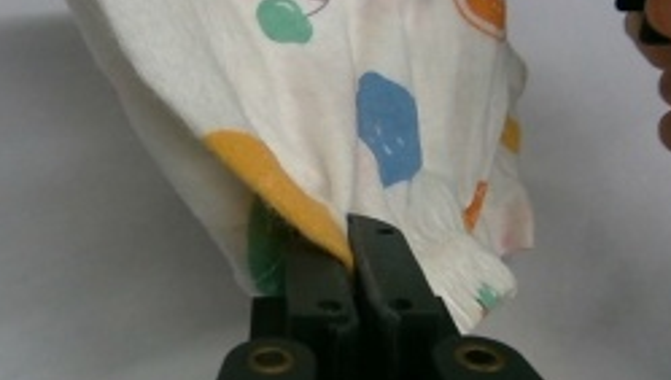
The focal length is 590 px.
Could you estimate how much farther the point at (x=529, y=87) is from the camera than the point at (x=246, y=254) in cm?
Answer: roughly 20.2 cm
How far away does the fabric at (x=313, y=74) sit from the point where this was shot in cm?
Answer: roughly 13.8 cm
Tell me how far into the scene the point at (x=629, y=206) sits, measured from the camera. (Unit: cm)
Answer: roughly 31.8 cm
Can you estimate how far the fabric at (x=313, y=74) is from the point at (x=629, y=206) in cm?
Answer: roughly 24.3 cm
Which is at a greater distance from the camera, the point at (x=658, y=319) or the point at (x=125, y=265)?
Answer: the point at (x=658, y=319)
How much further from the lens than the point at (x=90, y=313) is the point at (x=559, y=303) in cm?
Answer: roughly 11.1 cm
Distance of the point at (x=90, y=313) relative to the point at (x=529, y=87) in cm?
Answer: roughly 24.5 cm
